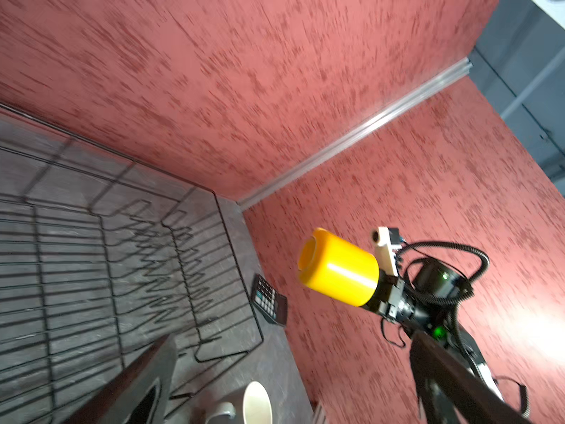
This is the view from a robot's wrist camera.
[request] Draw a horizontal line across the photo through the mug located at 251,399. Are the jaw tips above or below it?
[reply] above
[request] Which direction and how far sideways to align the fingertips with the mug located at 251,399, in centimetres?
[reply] left by 6.8 centimetres
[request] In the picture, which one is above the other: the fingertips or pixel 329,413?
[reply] the fingertips
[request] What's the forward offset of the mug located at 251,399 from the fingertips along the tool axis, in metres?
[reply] approx. 0.172 metres
